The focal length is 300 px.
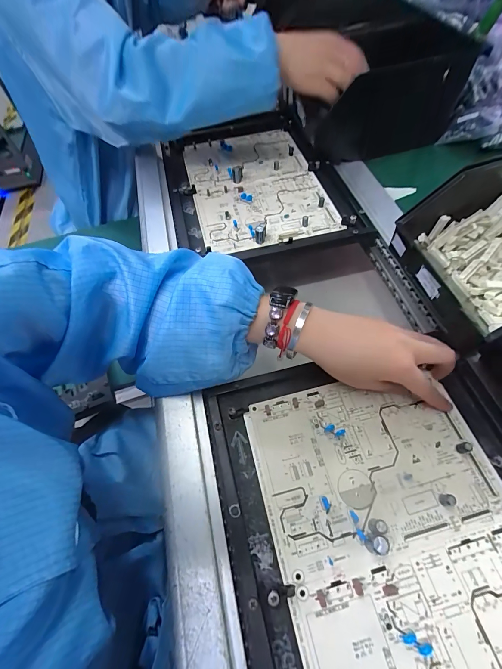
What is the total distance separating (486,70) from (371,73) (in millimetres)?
222

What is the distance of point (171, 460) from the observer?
0.264m

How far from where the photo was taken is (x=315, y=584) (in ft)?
0.740

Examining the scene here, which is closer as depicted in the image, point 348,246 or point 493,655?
point 493,655

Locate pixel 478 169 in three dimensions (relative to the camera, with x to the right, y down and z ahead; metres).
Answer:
(0.213, -0.154, 0.281)

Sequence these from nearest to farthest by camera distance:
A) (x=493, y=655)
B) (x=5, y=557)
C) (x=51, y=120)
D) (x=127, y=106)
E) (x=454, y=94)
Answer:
(x=5, y=557) → (x=493, y=655) → (x=127, y=106) → (x=454, y=94) → (x=51, y=120)

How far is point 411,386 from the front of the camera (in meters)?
0.257

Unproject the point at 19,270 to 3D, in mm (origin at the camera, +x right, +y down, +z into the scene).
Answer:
(-173, -48, 224)

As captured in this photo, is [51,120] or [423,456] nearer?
[423,456]

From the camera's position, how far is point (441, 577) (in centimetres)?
22.5

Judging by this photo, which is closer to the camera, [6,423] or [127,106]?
[6,423]

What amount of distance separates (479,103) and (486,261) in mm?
350

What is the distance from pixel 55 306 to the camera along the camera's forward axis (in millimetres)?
245

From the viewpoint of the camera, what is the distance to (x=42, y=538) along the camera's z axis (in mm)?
197

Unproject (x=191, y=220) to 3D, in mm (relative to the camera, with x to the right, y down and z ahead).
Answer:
(-90, -171, 451)

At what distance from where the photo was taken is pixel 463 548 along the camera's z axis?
0.765 ft

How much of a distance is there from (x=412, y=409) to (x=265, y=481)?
156 millimetres

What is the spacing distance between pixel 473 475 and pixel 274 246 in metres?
0.324

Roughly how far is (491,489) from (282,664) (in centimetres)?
21.0

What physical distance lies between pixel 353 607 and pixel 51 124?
0.826 metres

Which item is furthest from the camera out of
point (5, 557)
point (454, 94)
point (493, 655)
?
point (454, 94)

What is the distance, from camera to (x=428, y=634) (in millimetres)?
209

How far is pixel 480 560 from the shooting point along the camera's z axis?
229 millimetres
